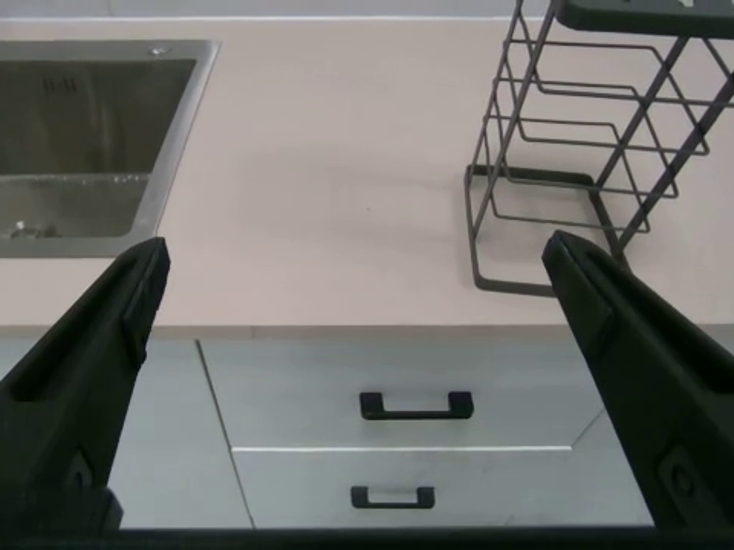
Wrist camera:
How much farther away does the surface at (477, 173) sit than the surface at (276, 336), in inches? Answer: 5.3
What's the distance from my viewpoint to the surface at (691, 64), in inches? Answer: 28.4
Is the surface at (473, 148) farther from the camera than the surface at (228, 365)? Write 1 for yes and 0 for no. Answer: 1
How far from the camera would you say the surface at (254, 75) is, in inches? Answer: 25.4
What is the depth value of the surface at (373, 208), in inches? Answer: 18.4
